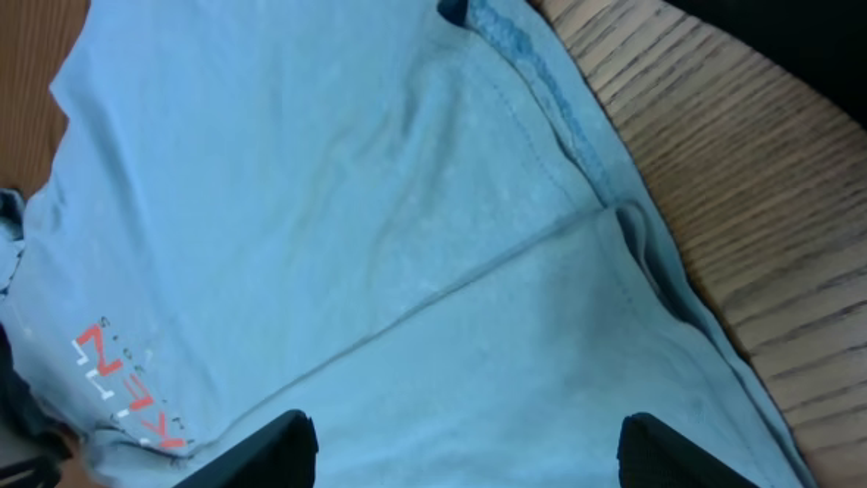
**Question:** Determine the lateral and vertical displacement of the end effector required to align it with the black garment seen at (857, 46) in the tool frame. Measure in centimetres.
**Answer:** 9.3 cm to the right, 7.1 cm up

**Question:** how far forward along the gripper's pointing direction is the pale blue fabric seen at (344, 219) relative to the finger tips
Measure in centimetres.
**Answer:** approximately 13.5 cm

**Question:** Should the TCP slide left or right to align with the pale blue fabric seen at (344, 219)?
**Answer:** left

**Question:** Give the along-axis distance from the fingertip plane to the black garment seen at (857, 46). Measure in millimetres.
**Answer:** approximately 53 mm

